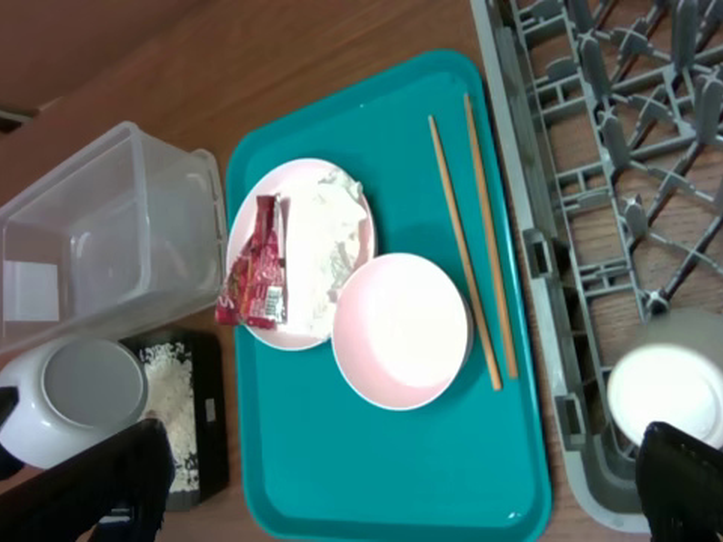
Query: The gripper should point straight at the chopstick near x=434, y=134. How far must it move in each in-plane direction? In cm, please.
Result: Right by 2.5 cm, up by 0.1 cm
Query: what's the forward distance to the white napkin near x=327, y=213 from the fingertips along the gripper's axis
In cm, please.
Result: About 37.0 cm
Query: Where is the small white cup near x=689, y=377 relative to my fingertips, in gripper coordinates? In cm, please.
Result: Right by 13.2 cm, down by 6.8 cm, forward by 11.3 cm
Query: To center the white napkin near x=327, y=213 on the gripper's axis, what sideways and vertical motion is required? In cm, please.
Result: Left by 7.3 cm, down by 7.3 cm
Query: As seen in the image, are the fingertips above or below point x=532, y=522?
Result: Above
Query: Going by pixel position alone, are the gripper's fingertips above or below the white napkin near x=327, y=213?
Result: Below
